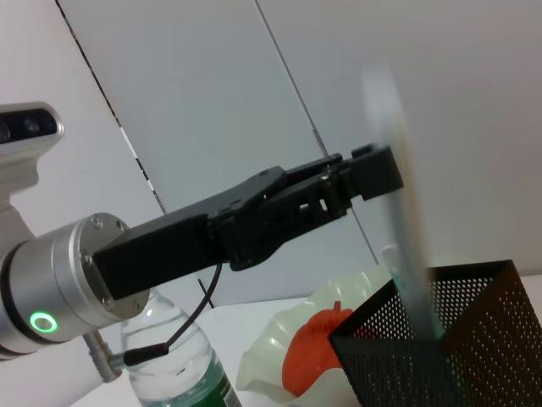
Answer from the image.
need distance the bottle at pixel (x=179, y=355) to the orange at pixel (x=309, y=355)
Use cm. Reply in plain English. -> A straight line from the bottle at pixel (x=179, y=355) to the orange at pixel (x=309, y=355) would be 10.5 centimeters long.
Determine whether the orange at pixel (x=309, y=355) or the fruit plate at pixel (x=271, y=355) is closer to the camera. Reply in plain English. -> Between the orange at pixel (x=309, y=355) and the fruit plate at pixel (x=271, y=355), the one more in the foreground is the orange.
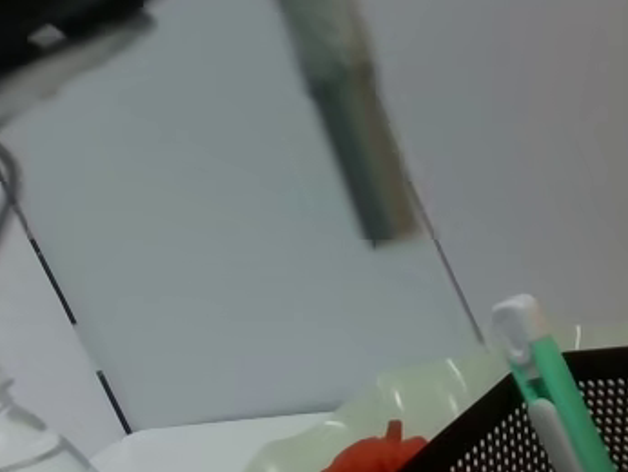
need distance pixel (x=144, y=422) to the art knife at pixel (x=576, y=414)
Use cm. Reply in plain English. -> A straight line from pixel (x=144, y=422) to the art knife at pixel (x=576, y=414) would be 64.5 centimeters long.
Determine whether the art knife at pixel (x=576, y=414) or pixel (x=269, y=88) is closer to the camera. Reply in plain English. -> Between the art knife at pixel (x=576, y=414) and pixel (x=269, y=88), the one more in the foreground is the art knife at pixel (x=576, y=414).
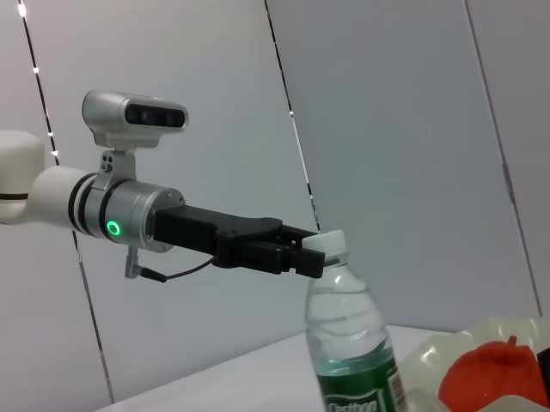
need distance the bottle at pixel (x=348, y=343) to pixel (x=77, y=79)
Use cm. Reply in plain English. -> A straight line from the bottle at pixel (x=348, y=343) to pixel (x=77, y=79) would be 63.2 centimeters long.
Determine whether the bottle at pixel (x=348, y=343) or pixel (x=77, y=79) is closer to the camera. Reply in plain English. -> Between the bottle at pixel (x=348, y=343) and pixel (x=77, y=79), the one more in the foreground is the bottle at pixel (x=348, y=343).
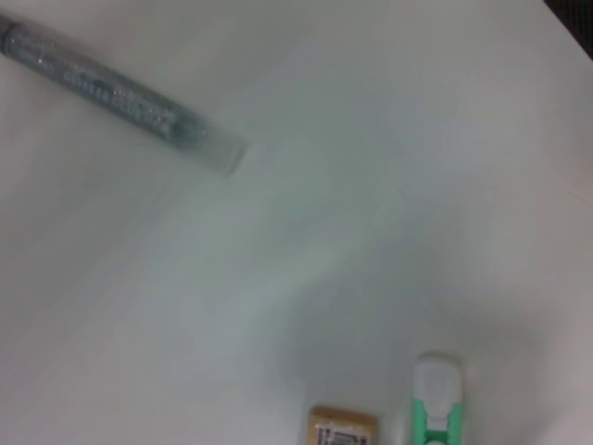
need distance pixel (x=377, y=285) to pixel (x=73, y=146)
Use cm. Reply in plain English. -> A straight line from pixel (x=377, y=285) to pixel (x=73, y=146) would be 12.5 centimeters long.
